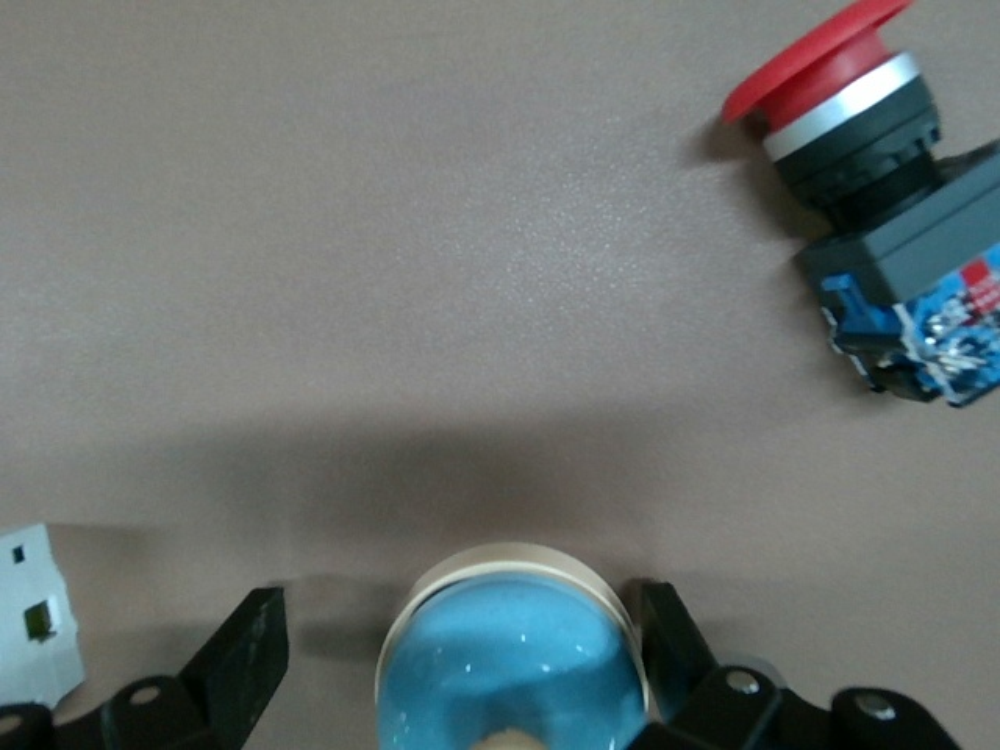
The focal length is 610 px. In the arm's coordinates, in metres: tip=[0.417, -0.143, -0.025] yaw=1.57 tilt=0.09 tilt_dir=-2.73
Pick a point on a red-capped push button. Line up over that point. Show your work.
Red-capped push button: pixel (846, 47)
Going straight down, the gripper lands at: (463, 597)
Error right in the image ≈ 0.077 m
Error up in the image ≈ 0.121 m
Image right, in the arm's axes = (cos(yaw), sin(yaw)) = (cos(1.57), sin(1.57)) = (0.001, 1.000)
Image up, in the arm's axes = (-sin(yaw), cos(yaw)) = (-1.000, 0.001)
Move = error right × image right + error up × image up = 0.077 × (0.001, 1.000) + 0.121 × (-1.000, 0.001) = (-0.121, 0.077) m
New position = tip + move = (0.417, -0.143) + (-0.121, 0.077) = (0.296, -0.066) m
Distance to move = √((-0.121)² + 0.077²) = 0.143 m
Already lined up (within 0.02 m)? 0.143 ≥ 0.02, so no
